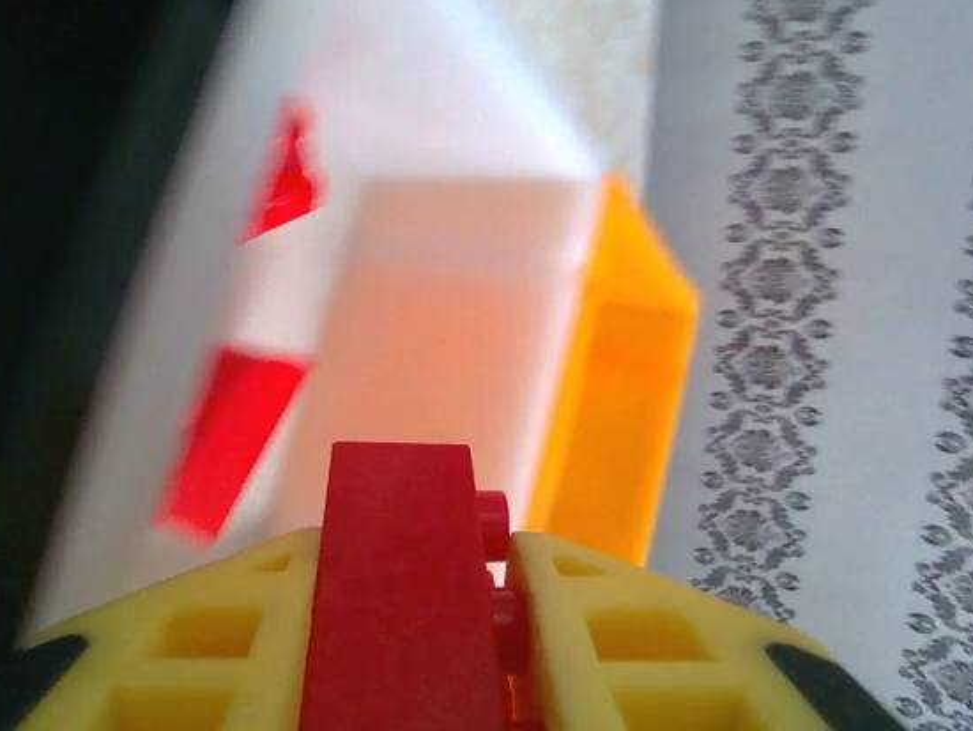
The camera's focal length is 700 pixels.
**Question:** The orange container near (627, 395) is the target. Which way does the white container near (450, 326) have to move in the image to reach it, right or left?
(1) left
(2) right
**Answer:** (2) right

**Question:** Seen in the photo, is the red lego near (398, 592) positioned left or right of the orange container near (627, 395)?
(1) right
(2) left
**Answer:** (2) left

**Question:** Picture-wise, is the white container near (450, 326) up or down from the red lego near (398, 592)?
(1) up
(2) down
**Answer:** (1) up

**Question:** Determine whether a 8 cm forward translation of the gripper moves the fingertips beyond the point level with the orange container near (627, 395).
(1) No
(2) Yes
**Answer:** (1) No

